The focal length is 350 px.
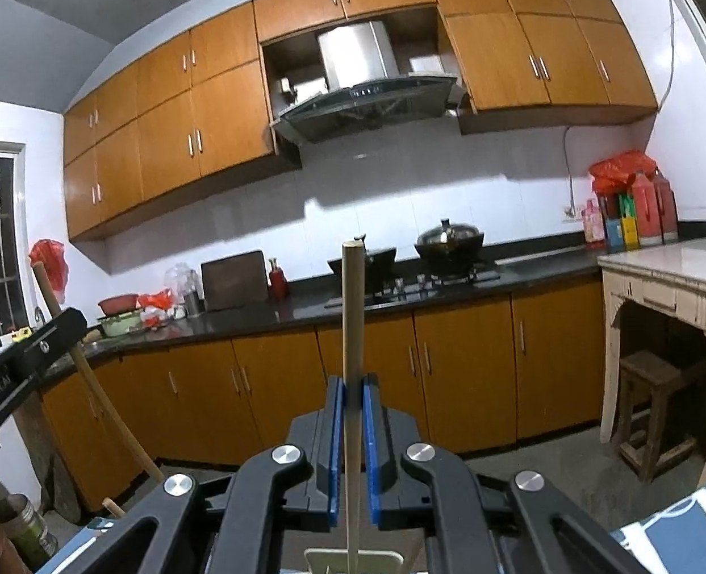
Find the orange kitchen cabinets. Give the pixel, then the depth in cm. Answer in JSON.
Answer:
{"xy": [467, 377], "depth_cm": 128.6}

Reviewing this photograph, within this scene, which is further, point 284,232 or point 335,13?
point 284,232

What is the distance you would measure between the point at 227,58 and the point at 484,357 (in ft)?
6.105

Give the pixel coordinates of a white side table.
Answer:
(694, 275)

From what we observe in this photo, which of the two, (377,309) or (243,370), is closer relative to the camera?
(377,309)

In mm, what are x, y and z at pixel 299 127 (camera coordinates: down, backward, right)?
(-756, -1530, -255)

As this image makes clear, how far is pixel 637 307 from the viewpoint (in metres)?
1.064

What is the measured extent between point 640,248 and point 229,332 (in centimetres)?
184.4

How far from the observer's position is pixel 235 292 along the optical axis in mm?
1937

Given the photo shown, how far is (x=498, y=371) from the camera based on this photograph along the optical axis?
126.2 centimetres

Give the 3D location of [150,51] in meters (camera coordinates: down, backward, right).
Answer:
(-1.446, -1.508, -1.227)

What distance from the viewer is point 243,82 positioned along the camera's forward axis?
1.455 metres

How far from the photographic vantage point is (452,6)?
1.242 meters

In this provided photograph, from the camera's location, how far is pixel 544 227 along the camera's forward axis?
1.668 metres

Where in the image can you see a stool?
(648, 400)

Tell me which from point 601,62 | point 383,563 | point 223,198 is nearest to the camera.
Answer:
point 383,563

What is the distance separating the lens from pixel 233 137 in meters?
1.503

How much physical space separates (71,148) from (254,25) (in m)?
1.518

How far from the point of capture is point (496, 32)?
123.1 centimetres

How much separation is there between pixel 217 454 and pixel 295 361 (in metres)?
0.732
